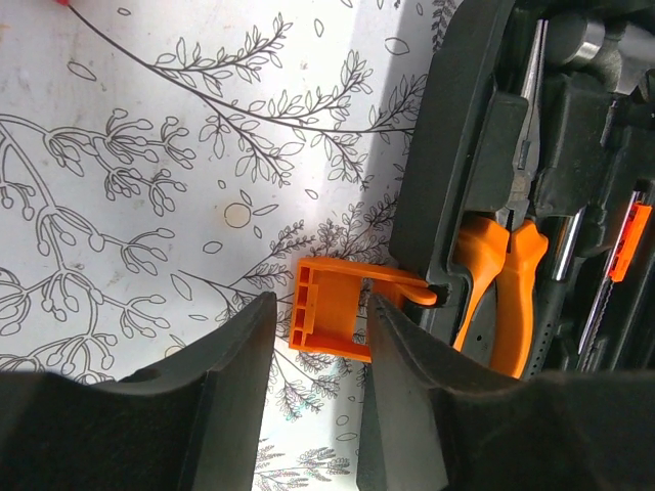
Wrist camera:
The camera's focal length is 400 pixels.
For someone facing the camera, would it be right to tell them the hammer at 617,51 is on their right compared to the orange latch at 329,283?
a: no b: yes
a
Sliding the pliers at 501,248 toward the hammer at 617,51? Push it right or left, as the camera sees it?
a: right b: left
a
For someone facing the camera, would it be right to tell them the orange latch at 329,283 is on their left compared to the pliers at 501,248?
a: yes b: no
b
